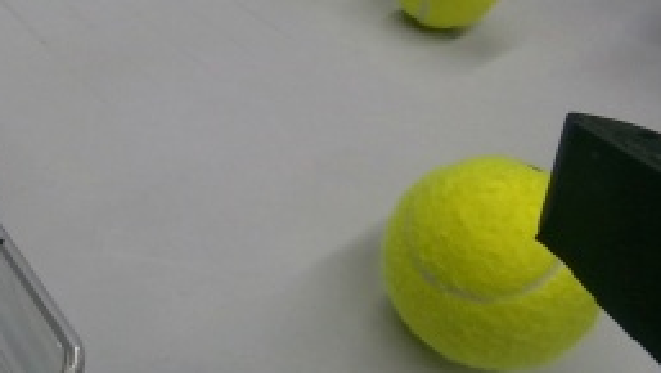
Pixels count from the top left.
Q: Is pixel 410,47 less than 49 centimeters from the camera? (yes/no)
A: Yes.
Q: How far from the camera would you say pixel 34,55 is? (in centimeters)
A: 27.5 centimeters.
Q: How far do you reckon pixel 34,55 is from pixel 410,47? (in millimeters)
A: 217 millimeters.
